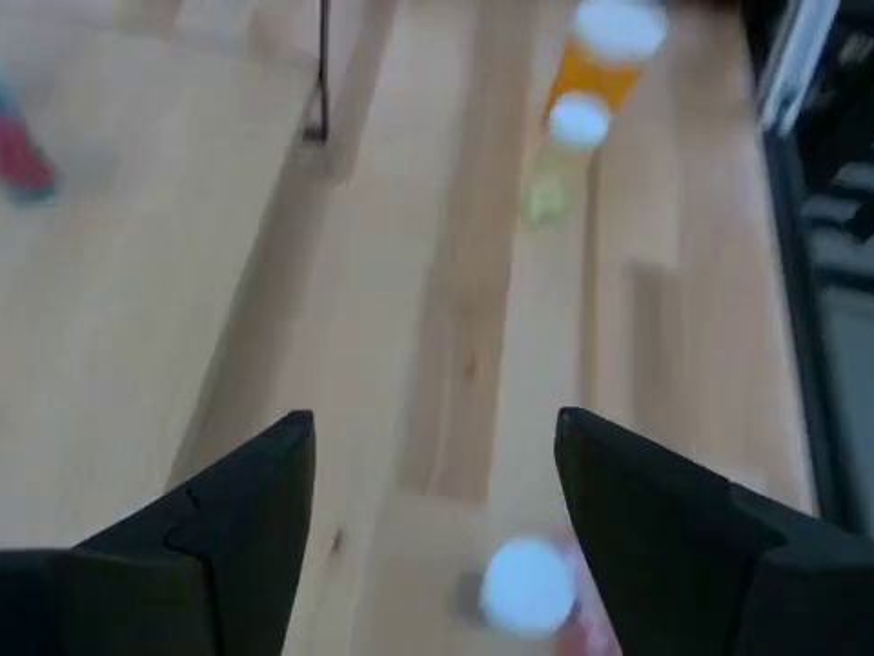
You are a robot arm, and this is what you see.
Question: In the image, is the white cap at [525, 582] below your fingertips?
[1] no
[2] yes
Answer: [2]

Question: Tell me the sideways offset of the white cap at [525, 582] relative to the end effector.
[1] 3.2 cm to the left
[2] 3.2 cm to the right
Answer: [2]

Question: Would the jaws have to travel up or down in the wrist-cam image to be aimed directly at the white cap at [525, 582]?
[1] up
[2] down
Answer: [2]

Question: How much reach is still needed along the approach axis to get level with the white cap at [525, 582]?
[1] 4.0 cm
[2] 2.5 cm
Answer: [1]

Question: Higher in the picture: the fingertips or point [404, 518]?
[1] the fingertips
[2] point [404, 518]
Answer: [1]

